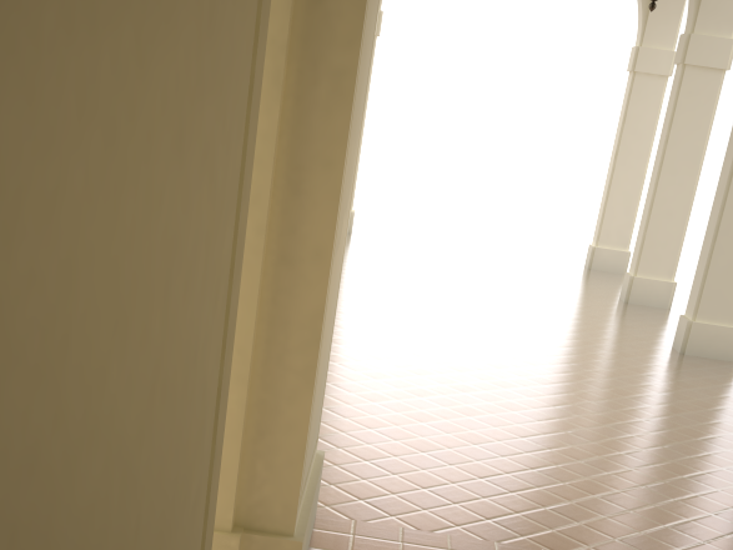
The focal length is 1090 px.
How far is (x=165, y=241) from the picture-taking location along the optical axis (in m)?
1.22

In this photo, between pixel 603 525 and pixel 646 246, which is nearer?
pixel 603 525

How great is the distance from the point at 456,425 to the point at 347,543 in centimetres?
307

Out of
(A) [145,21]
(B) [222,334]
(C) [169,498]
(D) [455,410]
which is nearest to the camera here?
(A) [145,21]

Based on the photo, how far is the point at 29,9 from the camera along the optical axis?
0.72m

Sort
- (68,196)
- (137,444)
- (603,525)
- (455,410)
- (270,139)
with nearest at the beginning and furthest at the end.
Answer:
1. (68,196)
2. (137,444)
3. (270,139)
4. (603,525)
5. (455,410)

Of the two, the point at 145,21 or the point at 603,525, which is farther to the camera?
the point at 603,525

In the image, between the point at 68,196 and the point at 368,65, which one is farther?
the point at 368,65

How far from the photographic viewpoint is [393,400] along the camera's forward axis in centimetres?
979

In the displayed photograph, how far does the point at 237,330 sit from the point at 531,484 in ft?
12.1

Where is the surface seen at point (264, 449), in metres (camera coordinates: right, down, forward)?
(-0.49, 0.82, 5.17)

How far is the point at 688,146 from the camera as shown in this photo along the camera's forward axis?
17.6m

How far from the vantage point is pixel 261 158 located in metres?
4.88

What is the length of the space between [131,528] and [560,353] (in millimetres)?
12136

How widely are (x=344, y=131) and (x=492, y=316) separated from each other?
10123mm

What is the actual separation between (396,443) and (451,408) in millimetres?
1420

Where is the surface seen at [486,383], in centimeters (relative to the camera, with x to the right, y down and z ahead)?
(120, 107, 1099)

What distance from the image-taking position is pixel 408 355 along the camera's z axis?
38.5 ft

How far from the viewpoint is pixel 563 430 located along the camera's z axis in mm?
9611

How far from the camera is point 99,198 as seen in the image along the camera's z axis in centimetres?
93

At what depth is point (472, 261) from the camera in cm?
2028

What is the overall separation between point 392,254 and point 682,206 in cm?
489

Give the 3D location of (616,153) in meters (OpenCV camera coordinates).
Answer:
(4.62, -2.17, 21.48)
